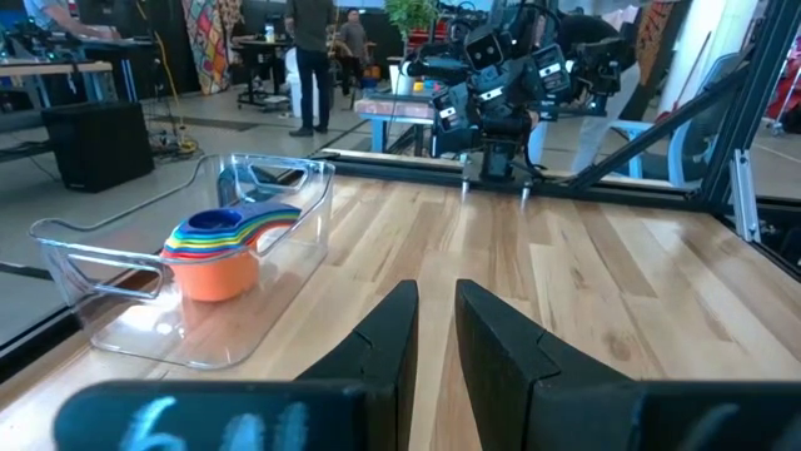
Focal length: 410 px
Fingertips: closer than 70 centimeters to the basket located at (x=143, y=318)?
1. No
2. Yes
2
